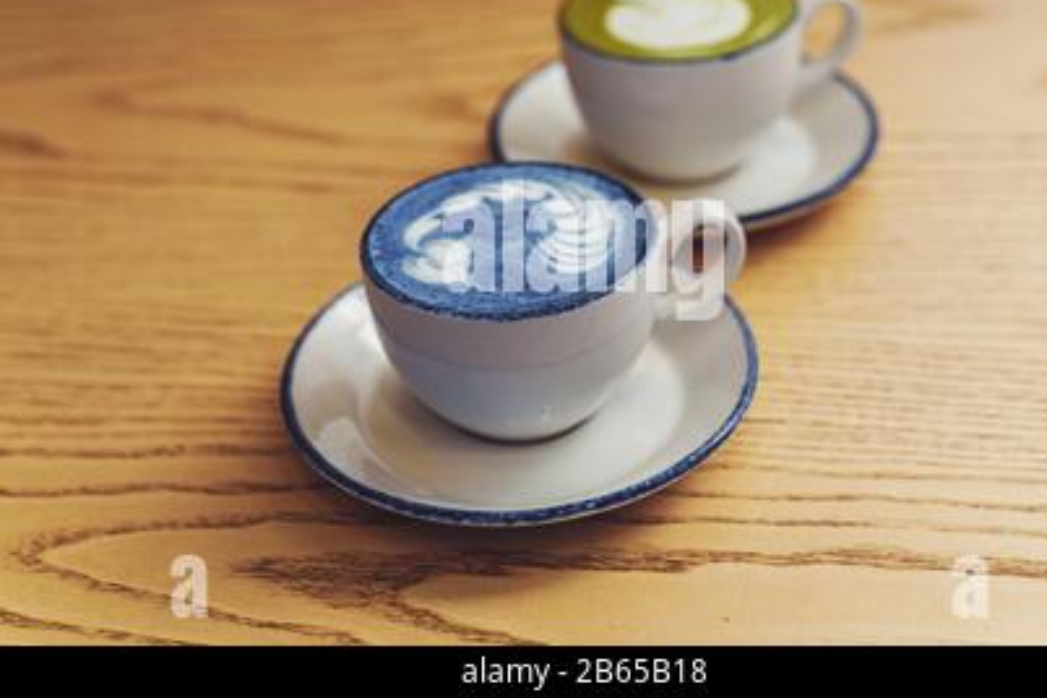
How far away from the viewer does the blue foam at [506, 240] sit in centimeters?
77.0 cm
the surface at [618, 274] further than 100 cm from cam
no
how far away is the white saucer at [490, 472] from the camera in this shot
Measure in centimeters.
78.1 cm
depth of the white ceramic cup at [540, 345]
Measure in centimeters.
74.9 cm
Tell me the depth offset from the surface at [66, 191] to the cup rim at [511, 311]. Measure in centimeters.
-22.6 cm
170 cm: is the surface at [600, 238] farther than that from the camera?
no
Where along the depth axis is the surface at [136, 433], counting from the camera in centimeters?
81.8 cm
